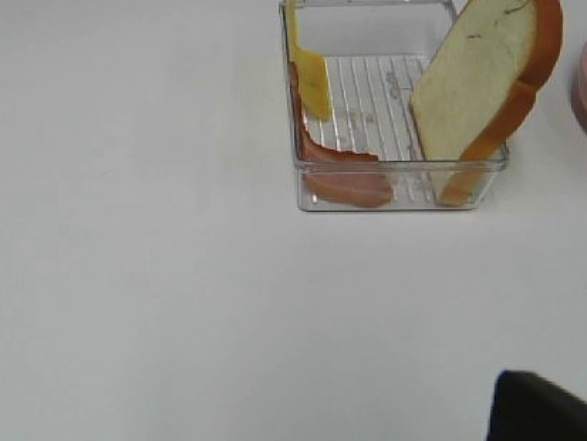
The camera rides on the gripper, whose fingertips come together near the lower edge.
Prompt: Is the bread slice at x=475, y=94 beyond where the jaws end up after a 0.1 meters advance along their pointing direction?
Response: yes

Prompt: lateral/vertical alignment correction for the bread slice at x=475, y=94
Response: right by 0.168 meters / up by 0.001 meters

